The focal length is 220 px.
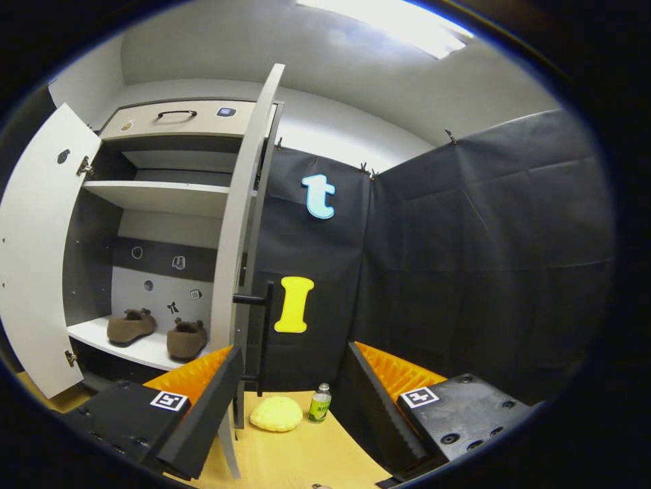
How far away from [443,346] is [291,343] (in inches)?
28.58

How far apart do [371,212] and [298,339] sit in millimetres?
911

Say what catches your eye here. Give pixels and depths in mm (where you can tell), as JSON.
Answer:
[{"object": "wooden floor", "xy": [291, 454]}, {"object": "shoes", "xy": [130, 326], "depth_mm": 347}, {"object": "small bottle", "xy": [320, 403], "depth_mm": 523}]

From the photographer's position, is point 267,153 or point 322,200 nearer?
point 267,153

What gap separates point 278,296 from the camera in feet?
3.287

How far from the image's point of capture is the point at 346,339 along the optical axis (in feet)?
3.606

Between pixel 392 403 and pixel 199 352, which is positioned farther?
pixel 199 352

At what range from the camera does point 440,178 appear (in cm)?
83.9

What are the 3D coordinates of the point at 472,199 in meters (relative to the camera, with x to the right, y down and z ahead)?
(0.578, -0.196, 0.678)

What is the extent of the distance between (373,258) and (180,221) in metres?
0.952

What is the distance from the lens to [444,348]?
0.627 meters

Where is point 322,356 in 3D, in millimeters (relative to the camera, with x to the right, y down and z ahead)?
(6, 689, 1035)

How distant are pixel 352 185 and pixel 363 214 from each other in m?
0.210

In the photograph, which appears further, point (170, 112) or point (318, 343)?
point (318, 343)

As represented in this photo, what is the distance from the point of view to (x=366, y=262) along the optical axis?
1193 mm

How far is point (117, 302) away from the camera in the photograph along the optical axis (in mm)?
460

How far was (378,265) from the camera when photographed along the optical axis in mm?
1117

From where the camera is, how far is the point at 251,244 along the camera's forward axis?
1.283 ft
